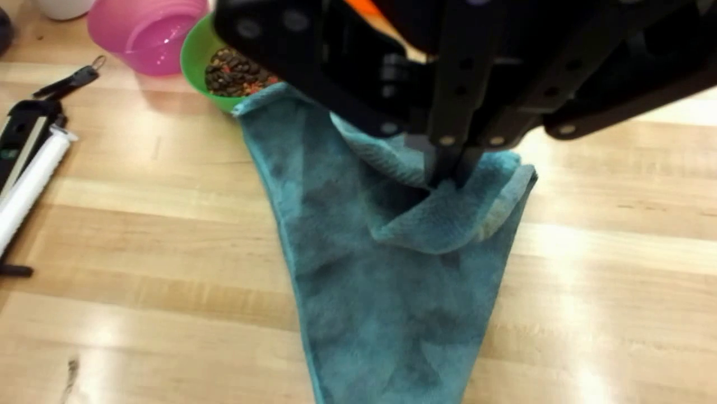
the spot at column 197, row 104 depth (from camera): 316 millimetres
